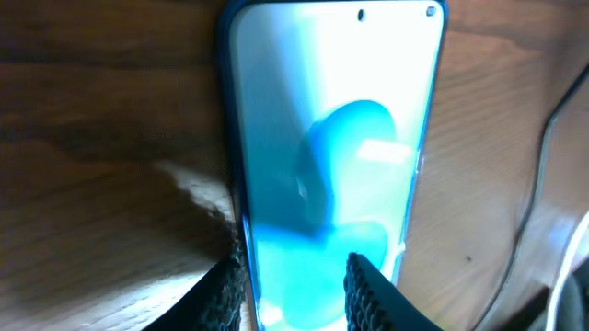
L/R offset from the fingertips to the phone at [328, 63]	right by 1 cm
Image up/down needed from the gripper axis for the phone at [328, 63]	up
